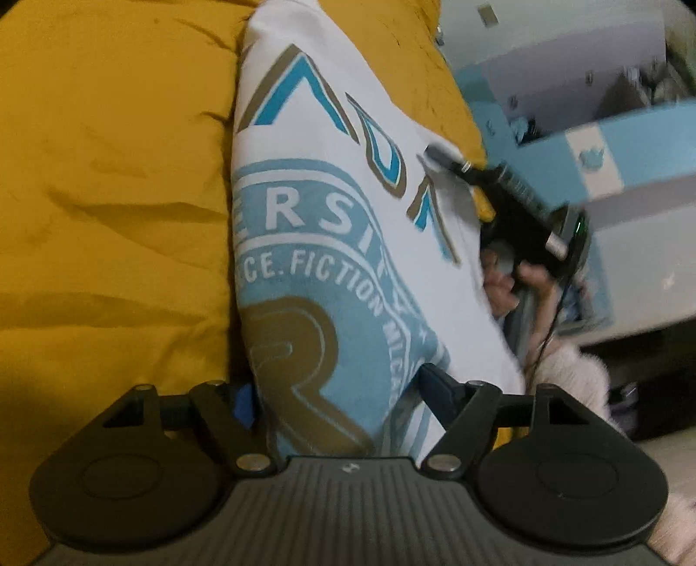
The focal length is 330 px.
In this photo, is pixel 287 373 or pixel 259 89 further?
pixel 259 89

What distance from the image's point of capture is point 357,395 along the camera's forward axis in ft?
0.378

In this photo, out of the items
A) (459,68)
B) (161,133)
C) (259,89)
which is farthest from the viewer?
(459,68)

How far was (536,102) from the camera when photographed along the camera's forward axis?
5.284 ft

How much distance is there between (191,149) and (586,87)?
94.02 inches

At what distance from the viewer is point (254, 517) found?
47 millimetres

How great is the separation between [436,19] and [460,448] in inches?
66.52

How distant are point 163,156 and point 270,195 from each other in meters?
0.054

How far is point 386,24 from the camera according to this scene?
48.6 cm

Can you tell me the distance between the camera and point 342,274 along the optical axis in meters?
0.124

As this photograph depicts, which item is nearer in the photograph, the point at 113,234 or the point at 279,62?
the point at 113,234

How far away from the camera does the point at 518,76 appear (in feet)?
4.679

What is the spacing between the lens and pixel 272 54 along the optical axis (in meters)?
0.155

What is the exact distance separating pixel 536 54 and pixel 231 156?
6.576 ft

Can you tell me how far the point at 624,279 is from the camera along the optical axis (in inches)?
62.27

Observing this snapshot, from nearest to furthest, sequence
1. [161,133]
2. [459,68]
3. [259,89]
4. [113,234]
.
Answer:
[113,234] → [161,133] → [259,89] → [459,68]

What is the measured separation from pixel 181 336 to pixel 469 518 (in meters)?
0.110

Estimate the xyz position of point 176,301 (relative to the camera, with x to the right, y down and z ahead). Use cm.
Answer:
(-6.7, 0.3, 11.2)

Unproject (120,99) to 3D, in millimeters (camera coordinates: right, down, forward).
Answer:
(-104, -87, 99)

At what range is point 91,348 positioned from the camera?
0.270 ft

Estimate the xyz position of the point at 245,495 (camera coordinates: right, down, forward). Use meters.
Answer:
(-0.020, 0.039, 0.052)

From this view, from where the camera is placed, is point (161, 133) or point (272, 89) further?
point (272, 89)

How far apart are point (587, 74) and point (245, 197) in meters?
2.311
